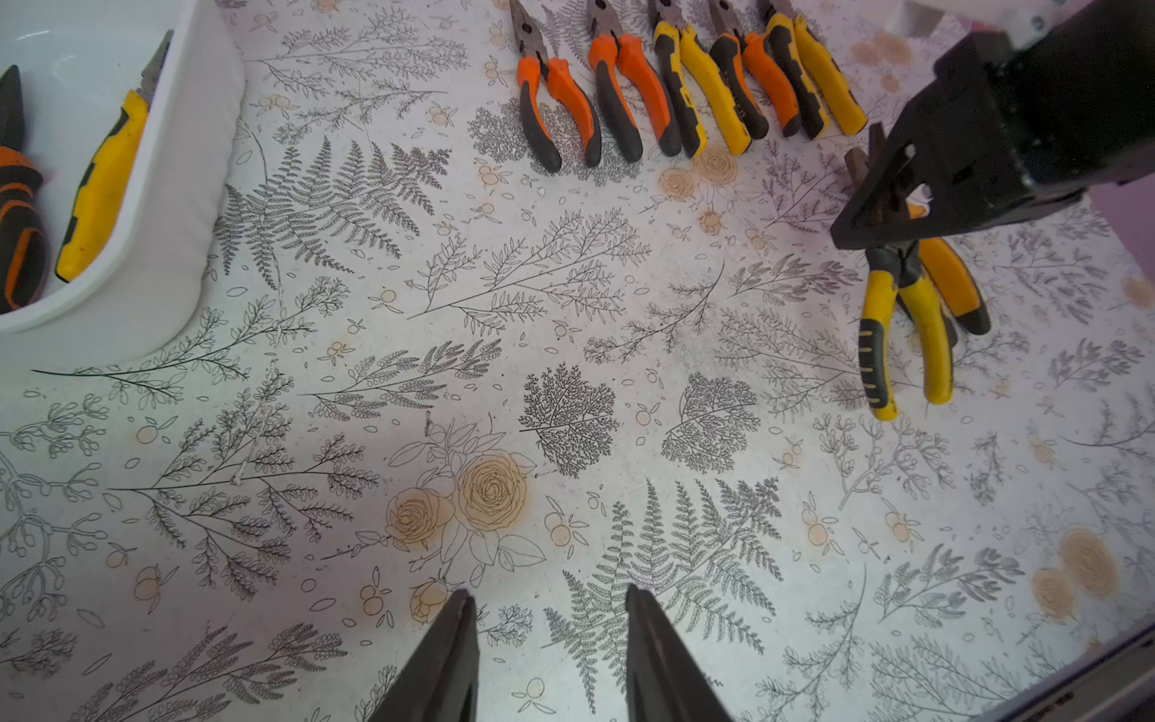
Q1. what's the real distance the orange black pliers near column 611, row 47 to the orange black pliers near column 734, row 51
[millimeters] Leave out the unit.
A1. 104

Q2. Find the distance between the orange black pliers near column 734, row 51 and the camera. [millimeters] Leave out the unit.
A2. 323

